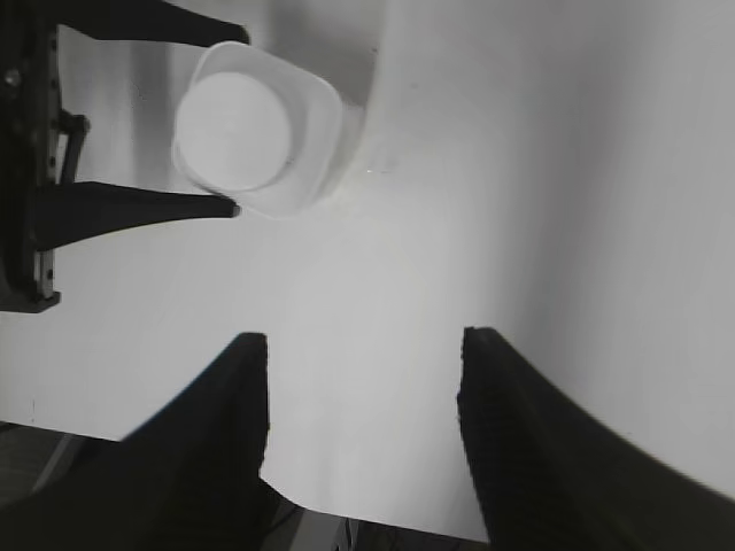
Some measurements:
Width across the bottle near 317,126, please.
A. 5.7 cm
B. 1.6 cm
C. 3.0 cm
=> A. 5.7 cm
